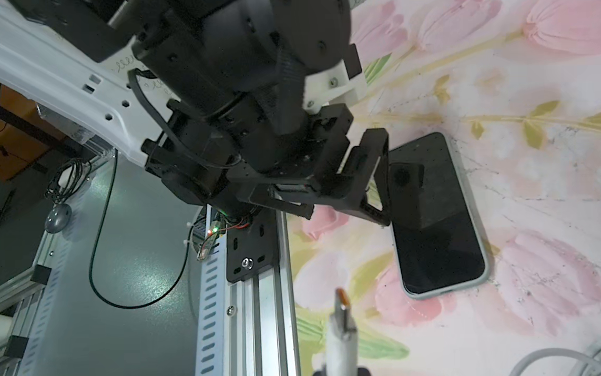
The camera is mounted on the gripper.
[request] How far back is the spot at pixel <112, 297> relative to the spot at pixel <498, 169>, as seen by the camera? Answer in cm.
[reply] Around 25.4 centimetres
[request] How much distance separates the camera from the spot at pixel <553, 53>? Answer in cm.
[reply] Around 32.5 centimetres
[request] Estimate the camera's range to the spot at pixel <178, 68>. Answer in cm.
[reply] Around 20.3 centimetres
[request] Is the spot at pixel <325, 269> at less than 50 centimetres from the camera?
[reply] Yes
